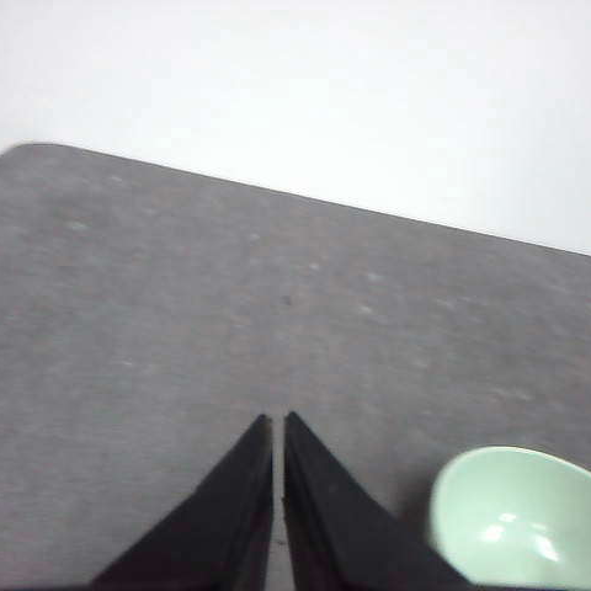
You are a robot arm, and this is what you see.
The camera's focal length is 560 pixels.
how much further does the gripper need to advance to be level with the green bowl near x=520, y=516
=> 14.9 centimetres
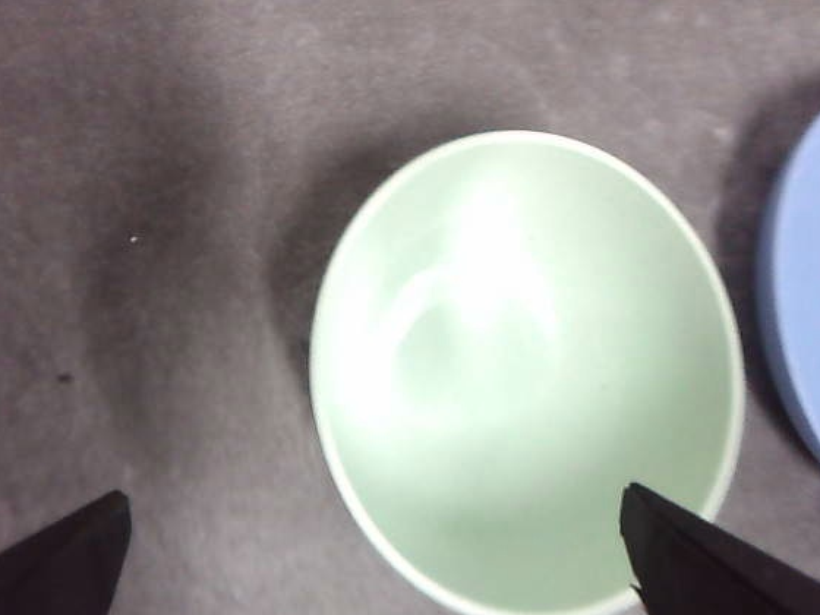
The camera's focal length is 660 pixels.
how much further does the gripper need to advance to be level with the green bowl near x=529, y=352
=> 11.9 centimetres
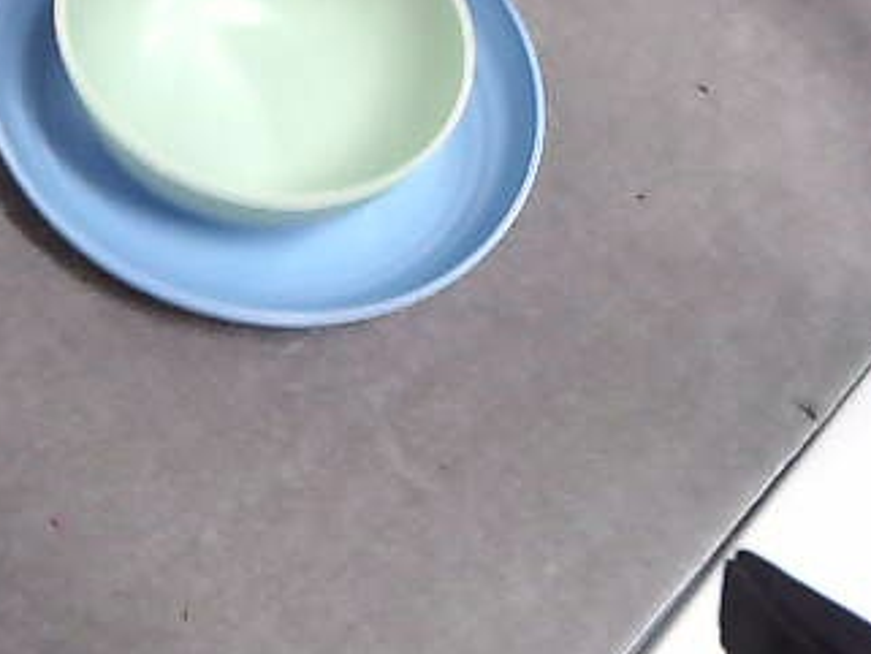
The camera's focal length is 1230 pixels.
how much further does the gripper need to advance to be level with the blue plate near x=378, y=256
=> 31.4 centimetres
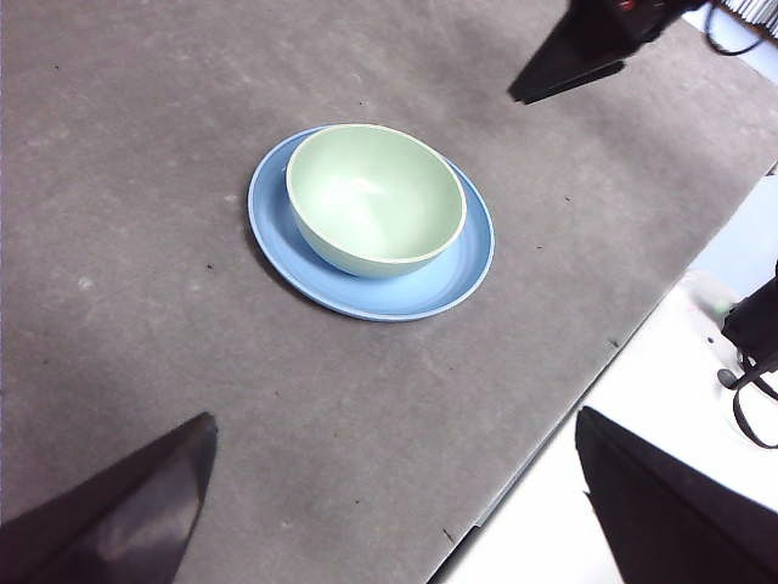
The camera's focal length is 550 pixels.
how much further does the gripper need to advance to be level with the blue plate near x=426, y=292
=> 29.9 centimetres
